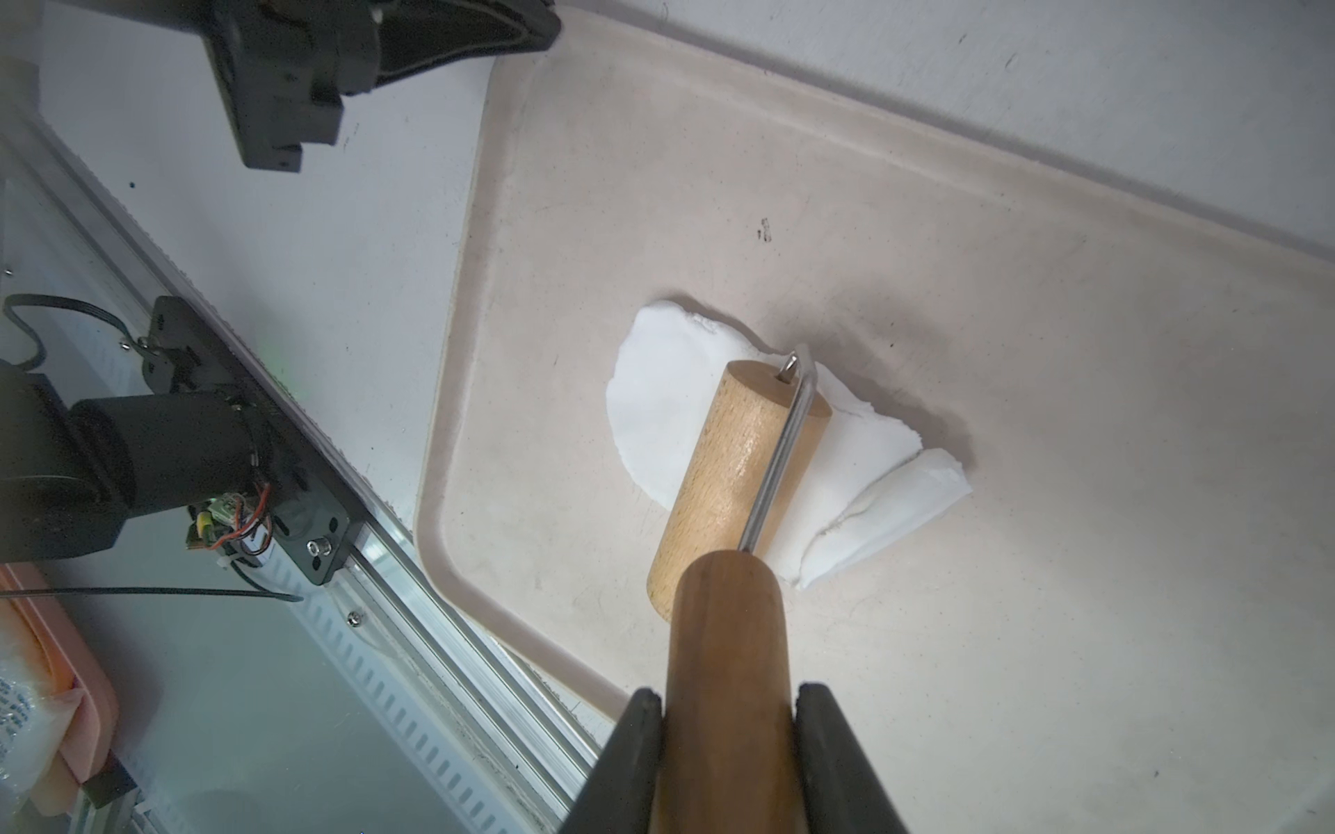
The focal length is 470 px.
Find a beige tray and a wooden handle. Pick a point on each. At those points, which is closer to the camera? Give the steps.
Beige tray: pixel (1078, 658), depth ≈ 17.2 cm
Wooden handle: pixel (730, 789), depth ≈ 6.7 cm
Compare the depths: 6.7 < 17.2
Closer: wooden handle
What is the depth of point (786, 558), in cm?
19.8
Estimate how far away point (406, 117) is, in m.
0.223
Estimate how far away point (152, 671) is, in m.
0.409
